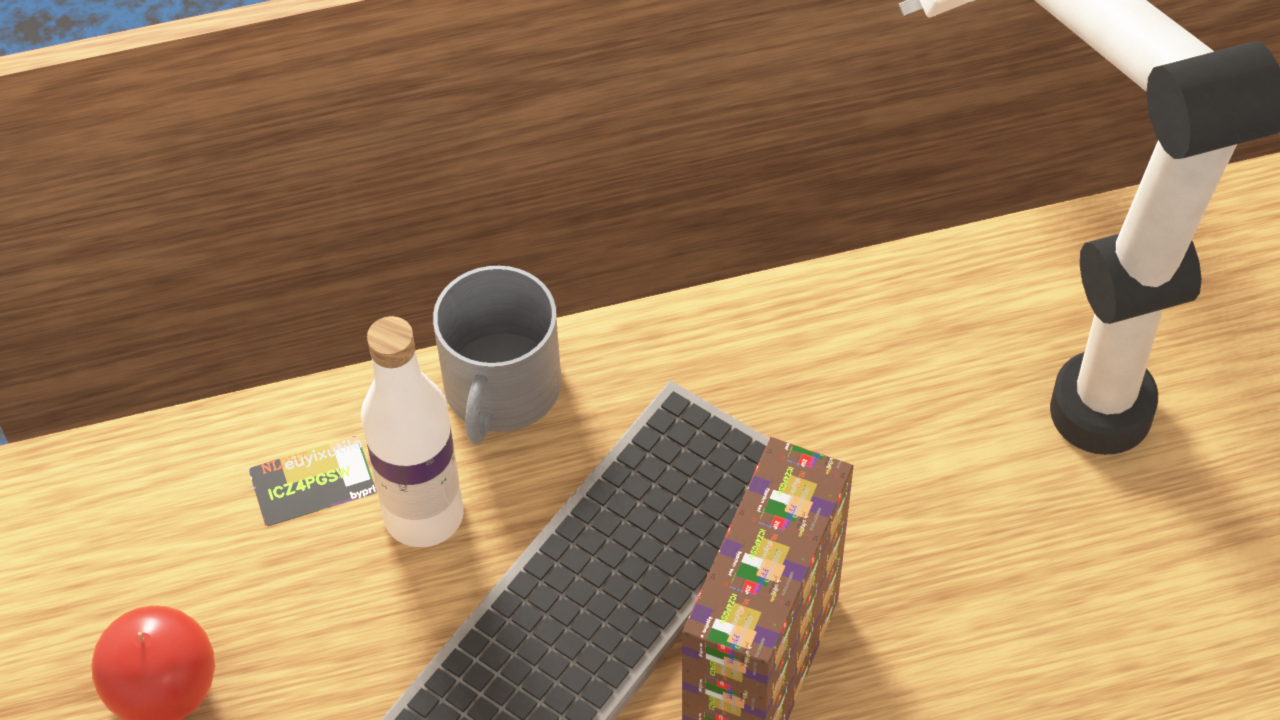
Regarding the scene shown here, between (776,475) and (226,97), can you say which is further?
(226,97)

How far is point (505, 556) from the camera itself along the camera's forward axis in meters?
1.683

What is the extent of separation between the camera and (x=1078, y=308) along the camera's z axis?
179.9 cm

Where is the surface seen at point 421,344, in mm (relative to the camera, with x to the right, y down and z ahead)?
(-211, -15, 2212)

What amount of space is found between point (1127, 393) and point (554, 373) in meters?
0.424

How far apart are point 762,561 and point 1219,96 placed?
0.403 metres

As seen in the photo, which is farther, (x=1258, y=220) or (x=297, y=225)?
(x=297, y=225)

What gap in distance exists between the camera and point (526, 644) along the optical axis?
5.327 ft

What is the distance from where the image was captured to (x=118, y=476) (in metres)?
1.727

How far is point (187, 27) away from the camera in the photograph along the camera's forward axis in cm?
180.1

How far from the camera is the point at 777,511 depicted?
148.4 centimetres

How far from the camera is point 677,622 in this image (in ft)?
5.363

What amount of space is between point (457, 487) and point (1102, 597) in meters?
0.473

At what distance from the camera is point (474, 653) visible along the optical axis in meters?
1.620

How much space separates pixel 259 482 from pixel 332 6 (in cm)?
38.4

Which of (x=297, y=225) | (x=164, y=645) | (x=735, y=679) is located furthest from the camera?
(x=297, y=225)

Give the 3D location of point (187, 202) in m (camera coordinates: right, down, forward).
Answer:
(-0.385, -0.134, 1.954)
